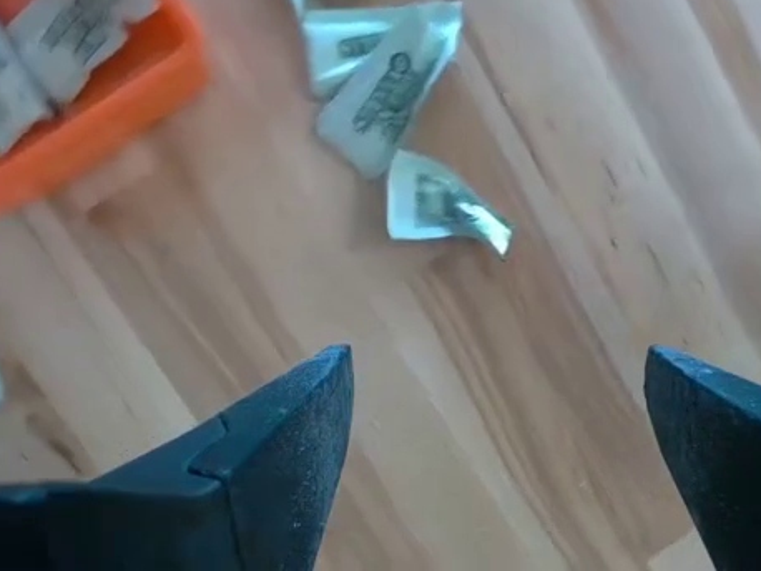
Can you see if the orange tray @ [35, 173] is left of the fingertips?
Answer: Yes
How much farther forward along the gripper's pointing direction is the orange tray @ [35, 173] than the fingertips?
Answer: Roughly 7.6 centimetres
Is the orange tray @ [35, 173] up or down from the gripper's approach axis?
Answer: Up
